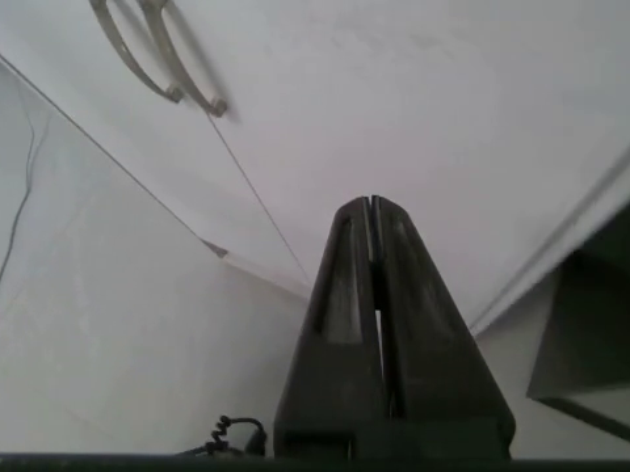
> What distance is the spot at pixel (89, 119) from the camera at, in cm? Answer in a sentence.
The spot at pixel (89, 119) is at a depth of 55.9 centimeters.
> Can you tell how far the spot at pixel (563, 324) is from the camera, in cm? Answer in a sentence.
The spot at pixel (563, 324) is at a depth of 78.9 centimeters.
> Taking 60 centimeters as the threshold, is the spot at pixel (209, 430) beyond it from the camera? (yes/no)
yes
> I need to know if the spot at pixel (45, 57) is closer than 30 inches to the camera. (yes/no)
yes
